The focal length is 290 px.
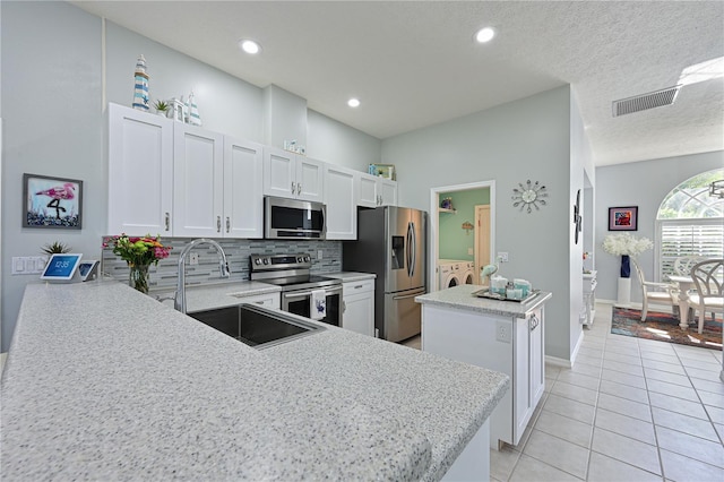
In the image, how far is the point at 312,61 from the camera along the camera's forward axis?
2789 millimetres

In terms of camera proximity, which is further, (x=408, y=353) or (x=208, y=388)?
(x=408, y=353)

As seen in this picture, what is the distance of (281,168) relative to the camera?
9.99 feet

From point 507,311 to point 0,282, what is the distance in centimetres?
317

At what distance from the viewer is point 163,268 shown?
8.37ft

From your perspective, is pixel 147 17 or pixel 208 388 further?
pixel 147 17

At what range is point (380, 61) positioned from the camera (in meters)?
2.79

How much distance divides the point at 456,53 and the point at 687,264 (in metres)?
6.00

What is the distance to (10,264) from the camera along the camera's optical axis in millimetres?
1888

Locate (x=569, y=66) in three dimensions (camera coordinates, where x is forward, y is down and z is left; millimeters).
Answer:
(2803, -1669, -1983)

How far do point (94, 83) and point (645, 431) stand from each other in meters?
4.73

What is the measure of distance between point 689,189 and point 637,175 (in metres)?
0.80

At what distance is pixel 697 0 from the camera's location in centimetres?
204

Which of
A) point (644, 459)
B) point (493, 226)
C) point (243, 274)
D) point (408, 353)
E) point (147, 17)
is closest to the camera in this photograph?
point (408, 353)

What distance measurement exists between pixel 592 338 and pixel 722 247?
3.72 metres

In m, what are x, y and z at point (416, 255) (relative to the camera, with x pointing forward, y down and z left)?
(4.05, 0.20, -0.76)

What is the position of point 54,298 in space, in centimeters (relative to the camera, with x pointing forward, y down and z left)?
(128, 25, 134)

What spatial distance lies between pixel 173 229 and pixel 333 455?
2514 millimetres

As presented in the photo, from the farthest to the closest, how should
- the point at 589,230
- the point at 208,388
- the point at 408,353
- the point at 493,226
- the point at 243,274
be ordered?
the point at 589,230, the point at 493,226, the point at 243,274, the point at 408,353, the point at 208,388

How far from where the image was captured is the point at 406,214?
392 cm

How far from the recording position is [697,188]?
5.48 metres

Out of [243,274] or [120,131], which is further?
[243,274]

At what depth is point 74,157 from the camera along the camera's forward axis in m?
2.12
